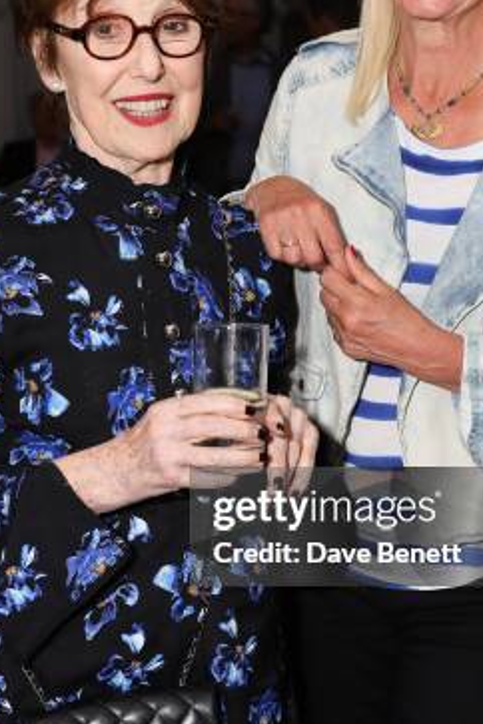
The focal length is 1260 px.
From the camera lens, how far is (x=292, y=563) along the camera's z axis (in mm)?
1623

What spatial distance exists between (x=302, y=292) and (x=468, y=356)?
1.02ft

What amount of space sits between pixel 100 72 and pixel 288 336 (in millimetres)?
440

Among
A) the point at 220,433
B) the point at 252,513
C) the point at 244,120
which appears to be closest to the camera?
the point at 220,433

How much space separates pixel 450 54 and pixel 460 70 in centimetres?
3

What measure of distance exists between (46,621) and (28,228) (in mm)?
441

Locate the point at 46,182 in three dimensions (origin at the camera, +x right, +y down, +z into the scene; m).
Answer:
(-0.23, -0.21, 1.50)

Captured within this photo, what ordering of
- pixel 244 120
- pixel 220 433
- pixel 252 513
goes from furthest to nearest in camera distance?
pixel 244 120 → pixel 252 513 → pixel 220 433

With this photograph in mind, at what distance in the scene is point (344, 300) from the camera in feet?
5.04

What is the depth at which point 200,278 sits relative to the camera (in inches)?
59.8

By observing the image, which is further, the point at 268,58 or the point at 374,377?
the point at 268,58

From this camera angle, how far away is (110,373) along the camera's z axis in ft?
4.72

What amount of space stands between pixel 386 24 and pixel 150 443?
0.79m

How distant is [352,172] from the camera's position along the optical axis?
5.57ft

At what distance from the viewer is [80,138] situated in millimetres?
1508

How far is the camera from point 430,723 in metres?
1.62

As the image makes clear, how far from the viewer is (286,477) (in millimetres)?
1394

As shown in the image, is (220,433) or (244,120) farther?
(244,120)

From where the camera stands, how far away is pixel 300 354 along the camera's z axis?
1.77 m

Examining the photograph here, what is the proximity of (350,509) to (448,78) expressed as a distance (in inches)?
23.4

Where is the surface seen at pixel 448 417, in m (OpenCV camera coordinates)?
(0.27, 0.07, 1.65)

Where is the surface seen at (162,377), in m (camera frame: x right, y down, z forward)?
(-0.09, 0.02, 1.46)

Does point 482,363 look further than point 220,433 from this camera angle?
Yes
